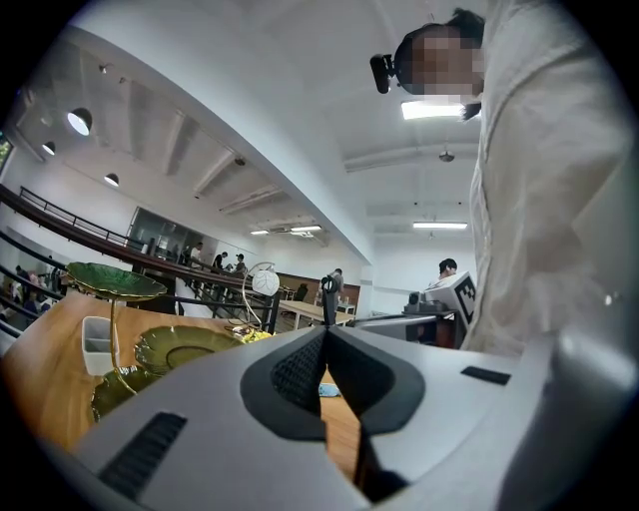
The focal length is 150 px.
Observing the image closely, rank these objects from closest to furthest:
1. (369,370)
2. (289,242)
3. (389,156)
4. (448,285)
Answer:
1. (369,370)
2. (448,285)
3. (389,156)
4. (289,242)

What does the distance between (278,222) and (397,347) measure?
5564mm

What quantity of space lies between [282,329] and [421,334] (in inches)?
141.51

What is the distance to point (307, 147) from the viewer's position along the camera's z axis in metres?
1.801

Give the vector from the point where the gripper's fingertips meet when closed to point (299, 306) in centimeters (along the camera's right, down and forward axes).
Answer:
(-35.0, 71.1, 202.9)

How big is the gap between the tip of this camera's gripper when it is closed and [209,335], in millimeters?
317

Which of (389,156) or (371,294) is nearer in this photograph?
(389,156)

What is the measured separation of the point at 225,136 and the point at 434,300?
5.720 feet

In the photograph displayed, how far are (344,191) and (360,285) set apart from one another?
2868mm

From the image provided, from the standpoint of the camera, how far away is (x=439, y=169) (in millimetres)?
2149

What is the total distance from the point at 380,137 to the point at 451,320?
9.507 feet

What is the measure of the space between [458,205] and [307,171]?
3521 millimetres

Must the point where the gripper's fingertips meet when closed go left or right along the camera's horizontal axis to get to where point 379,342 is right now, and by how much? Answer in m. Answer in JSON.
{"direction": "right", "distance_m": 0.025}

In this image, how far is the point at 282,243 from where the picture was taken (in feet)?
19.197

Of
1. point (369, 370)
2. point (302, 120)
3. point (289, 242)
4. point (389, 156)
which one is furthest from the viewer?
point (289, 242)

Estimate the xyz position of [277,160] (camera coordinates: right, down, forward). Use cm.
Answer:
(-47.2, -99.1, 139.5)

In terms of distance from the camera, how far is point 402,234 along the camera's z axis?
4.150 metres

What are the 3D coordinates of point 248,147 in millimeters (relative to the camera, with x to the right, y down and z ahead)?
(-687, -999, 1145)

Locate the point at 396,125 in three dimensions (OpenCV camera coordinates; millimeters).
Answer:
(1141, -1993, 1756)

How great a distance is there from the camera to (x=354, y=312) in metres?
4.374

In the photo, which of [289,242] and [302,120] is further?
[289,242]

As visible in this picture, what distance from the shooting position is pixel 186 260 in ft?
13.061

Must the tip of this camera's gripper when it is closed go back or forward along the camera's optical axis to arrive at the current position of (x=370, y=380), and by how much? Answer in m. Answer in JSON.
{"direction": "back", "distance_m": 0.048}

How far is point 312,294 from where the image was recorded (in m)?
4.946

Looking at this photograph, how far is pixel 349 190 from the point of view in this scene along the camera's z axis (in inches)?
116.41

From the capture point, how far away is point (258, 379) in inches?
1.88

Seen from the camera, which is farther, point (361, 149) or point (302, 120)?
point (361, 149)
